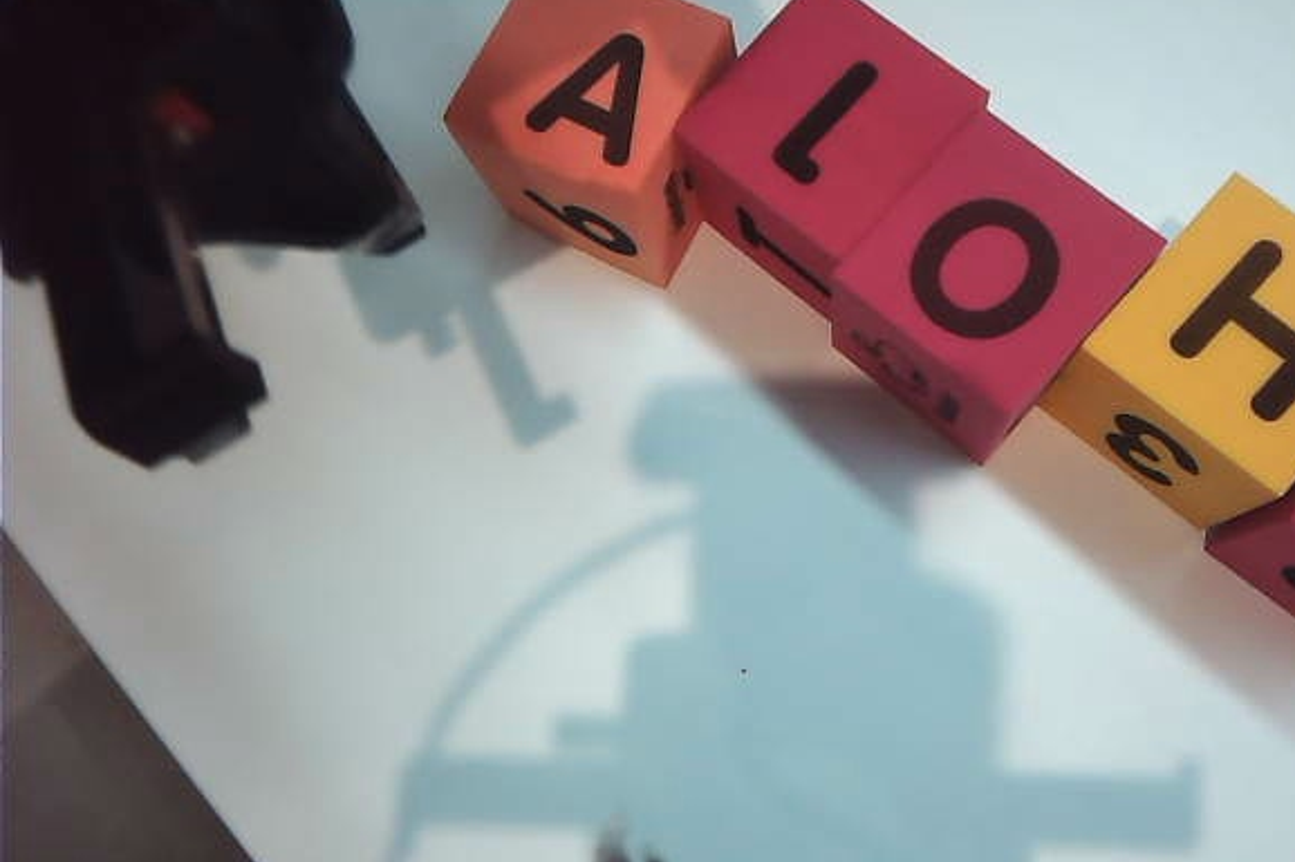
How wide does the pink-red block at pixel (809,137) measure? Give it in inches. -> Something like 2.5 inches.
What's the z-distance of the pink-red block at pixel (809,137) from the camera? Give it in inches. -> The camera is 9.0 inches from the pink-red block at pixel (809,137).
